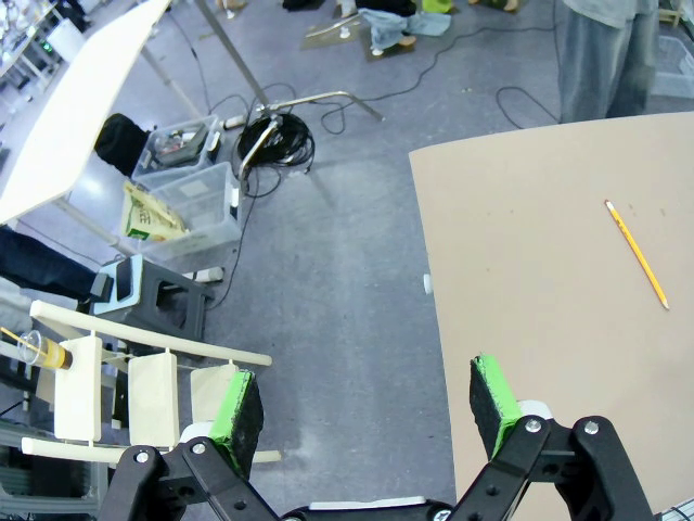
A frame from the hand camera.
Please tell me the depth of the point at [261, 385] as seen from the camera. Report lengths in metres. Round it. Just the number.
1.47
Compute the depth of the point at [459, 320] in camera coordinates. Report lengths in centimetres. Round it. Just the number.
48
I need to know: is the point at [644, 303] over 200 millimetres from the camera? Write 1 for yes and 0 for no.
1
